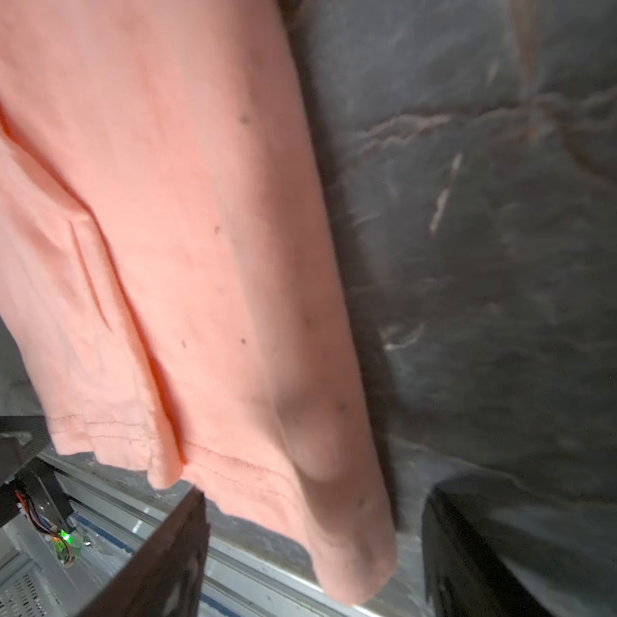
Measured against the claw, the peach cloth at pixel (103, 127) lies left.
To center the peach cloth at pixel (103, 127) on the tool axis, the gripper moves 5.3 centimetres left and 8.7 centimetres up.
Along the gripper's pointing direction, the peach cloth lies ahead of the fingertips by 3.7 centimetres.
